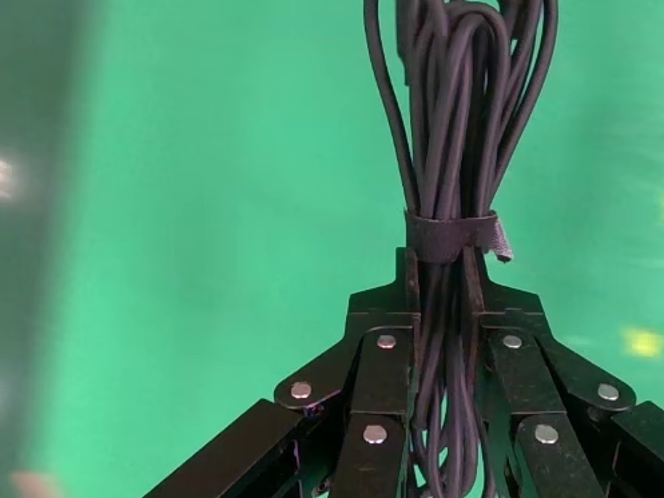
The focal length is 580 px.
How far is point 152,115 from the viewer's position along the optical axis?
0.319m

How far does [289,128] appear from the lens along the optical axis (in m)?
0.297

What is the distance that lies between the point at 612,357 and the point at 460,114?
0.184 metres

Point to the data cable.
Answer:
[457,90]

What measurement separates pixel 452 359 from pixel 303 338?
16.6 centimetres

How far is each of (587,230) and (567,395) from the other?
0.591 feet

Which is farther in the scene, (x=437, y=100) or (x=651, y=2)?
(x=651, y=2)

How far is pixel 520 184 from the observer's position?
0.897ft

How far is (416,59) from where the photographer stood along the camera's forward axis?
14.1 centimetres

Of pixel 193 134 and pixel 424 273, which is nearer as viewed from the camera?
pixel 424 273

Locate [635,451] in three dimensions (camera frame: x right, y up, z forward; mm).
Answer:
(50, -34, 90)

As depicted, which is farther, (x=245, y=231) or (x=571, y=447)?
(x=245, y=231)

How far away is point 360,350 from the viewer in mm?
123

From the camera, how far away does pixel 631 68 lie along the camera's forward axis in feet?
0.798

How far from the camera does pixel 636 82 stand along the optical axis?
24.3cm

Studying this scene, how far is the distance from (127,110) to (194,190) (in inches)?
2.18

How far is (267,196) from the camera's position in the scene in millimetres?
306

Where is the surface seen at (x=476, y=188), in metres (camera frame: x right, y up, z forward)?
(0.037, 0.016, 0.147)
